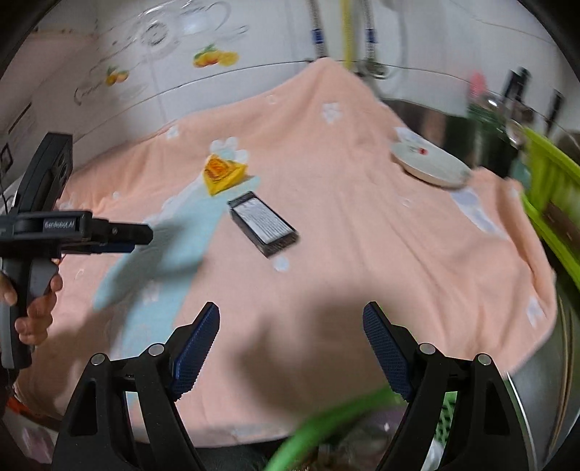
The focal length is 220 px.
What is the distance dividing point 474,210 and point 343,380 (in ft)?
1.133

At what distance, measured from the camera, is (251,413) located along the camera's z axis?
0.139 m

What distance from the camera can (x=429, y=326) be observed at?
0.166m

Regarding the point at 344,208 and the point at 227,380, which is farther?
the point at 344,208

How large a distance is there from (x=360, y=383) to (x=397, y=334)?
100mm

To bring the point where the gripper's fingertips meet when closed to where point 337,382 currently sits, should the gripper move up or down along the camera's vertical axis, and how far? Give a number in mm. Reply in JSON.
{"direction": "down", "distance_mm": 72}

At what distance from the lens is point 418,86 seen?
41.1 centimetres

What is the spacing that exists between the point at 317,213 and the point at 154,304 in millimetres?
243

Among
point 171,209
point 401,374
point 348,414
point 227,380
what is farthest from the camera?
point 171,209

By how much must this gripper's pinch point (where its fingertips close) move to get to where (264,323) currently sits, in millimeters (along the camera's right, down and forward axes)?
(-25, 35, 68)

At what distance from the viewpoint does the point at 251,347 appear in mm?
181

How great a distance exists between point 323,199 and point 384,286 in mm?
168

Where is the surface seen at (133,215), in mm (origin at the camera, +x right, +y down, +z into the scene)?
(-332, -66, 387)

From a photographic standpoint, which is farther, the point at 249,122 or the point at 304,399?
the point at 249,122

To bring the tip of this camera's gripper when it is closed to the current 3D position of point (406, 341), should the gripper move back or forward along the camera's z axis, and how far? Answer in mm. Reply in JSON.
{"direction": "back", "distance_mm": 54}

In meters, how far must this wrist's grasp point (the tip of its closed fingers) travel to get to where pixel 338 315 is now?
0.080

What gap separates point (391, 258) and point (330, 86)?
14.82 inches

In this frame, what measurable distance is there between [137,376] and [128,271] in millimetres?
289

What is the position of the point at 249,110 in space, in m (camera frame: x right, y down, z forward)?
(-0.089, -0.303, 0.425)

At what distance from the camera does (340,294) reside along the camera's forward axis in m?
0.208

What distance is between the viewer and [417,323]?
6.73 inches

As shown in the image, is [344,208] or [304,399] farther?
[344,208]

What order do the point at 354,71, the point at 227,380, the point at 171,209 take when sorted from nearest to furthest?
the point at 227,380 < the point at 171,209 < the point at 354,71

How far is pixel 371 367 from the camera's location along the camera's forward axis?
0.153 m

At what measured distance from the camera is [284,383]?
0.155 metres

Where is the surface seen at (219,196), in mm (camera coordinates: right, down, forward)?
(-125, -90, 379)

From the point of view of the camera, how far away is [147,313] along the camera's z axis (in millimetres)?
216
